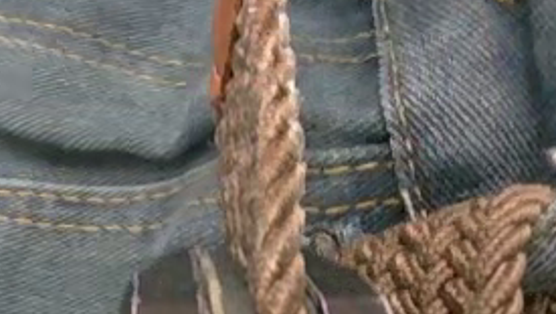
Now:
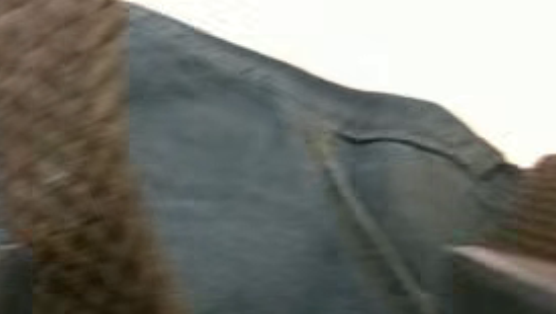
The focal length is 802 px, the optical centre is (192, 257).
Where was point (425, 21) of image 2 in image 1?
out of view
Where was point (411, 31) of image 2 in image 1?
out of view
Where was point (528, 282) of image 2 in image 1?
on the gripper
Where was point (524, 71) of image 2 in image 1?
out of view
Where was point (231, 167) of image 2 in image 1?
out of view
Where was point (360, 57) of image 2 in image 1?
out of view
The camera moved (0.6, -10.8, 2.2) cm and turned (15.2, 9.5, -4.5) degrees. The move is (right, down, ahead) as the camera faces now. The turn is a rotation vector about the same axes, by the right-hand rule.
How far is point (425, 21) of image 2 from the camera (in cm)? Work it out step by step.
Match in image 1: out of view, so can't triangulate
Depth ≈ 37.7 cm
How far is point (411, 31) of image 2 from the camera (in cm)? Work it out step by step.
Match in image 1: out of view, so can't triangulate
Depth ≈ 37.1 cm
